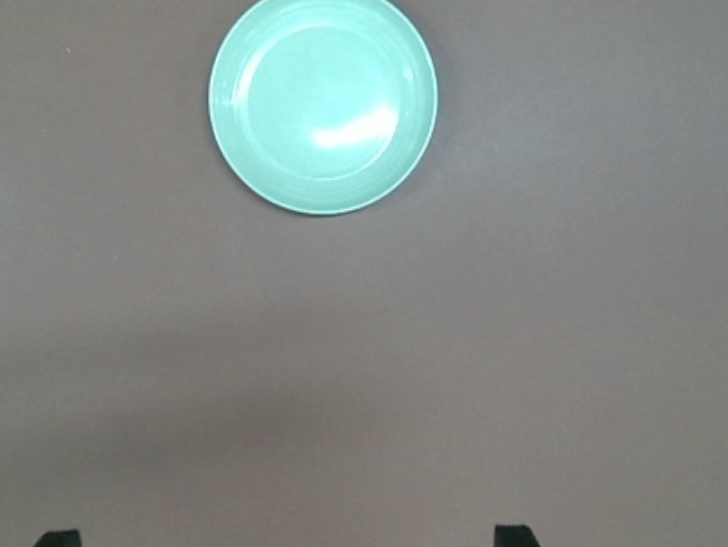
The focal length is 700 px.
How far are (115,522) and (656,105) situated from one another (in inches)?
24.98

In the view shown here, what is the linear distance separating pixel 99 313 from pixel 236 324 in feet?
0.423

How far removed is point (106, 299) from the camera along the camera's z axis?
0.638 meters

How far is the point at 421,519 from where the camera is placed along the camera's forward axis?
0.658 m

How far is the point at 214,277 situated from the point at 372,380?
17.4cm

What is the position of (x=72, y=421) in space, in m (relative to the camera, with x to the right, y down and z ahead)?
(-0.278, 0.142, 0.648)

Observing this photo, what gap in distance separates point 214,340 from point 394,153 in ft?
0.778

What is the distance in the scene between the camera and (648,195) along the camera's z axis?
63.5 cm

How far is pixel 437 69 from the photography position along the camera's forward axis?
2.047ft

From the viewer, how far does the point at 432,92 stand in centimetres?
60.3

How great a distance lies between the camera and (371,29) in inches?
23.98

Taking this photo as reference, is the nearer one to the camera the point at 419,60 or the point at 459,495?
the point at 419,60

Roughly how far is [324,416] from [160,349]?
165 mm

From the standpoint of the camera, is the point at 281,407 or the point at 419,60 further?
the point at 281,407

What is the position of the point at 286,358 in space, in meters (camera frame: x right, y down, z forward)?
(-0.072, 0.080, 0.644)

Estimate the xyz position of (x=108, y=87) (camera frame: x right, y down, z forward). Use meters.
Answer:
(-0.232, -0.168, 0.622)

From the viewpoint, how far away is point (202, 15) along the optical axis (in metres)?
0.618

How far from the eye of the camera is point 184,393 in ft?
2.119

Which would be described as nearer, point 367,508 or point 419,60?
point 419,60

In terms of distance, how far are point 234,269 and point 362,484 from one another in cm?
23.6

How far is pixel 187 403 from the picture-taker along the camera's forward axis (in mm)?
647
